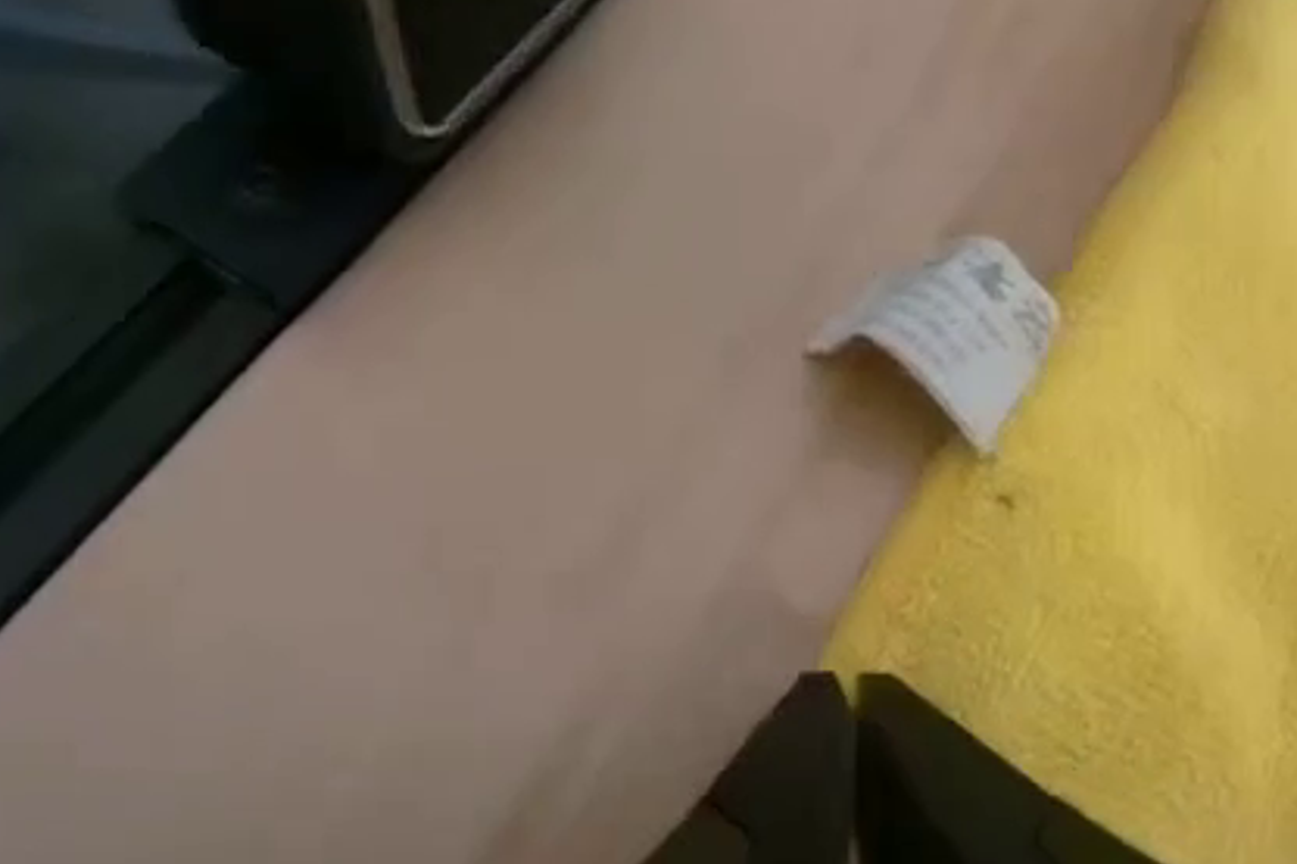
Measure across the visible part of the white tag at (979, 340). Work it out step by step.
True span ≈ 2.0 cm
Edge pixels: (880, 283), (1037, 374)
Span in the image = √((1037 - 880)² + (374 - 283)²) = 181 px
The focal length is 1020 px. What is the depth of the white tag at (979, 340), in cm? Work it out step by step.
Distance from the camera = focal length · true span / span in the image = 1020 · 2.0 / 181 = 11.3 cm
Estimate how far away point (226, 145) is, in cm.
10.2
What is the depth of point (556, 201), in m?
0.110
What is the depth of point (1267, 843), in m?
0.106
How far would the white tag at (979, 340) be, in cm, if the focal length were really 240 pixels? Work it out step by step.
Distance from the camera = focal length · true span / span in the image = 240 · 2.0 / 181 = 2.7 cm
